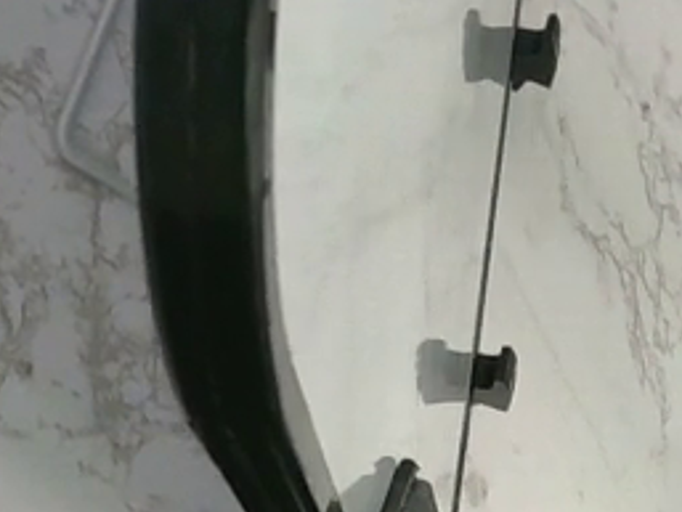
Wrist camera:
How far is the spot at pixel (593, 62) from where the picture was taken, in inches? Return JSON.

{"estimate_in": 19.9}

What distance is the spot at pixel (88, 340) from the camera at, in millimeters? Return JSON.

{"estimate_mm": 281}

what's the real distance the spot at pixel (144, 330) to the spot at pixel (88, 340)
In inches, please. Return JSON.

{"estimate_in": 0.7}

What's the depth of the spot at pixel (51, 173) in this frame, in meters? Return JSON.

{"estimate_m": 0.287}

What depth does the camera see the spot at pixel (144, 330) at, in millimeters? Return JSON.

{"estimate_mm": 294}

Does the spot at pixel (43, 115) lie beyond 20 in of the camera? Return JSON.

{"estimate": false}

